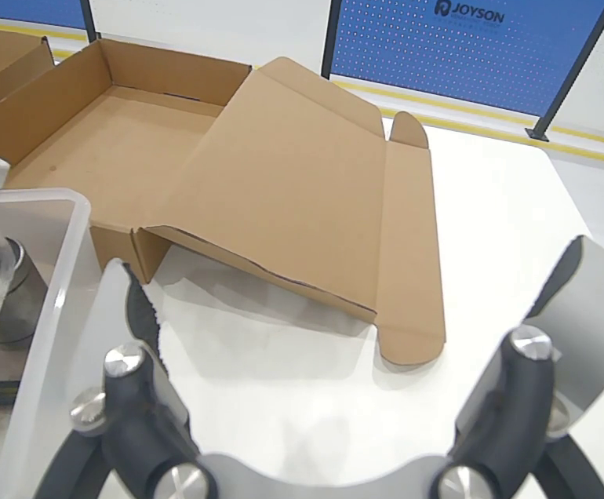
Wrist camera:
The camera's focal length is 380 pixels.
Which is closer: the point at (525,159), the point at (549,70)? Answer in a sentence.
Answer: For the point at (525,159) versus the point at (549,70), closer to the camera is the point at (525,159).
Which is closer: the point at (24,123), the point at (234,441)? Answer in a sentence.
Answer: For the point at (24,123) versus the point at (234,441), closer to the camera is the point at (234,441).
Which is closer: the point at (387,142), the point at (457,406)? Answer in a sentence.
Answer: For the point at (387,142) versus the point at (457,406), closer to the camera is the point at (457,406).
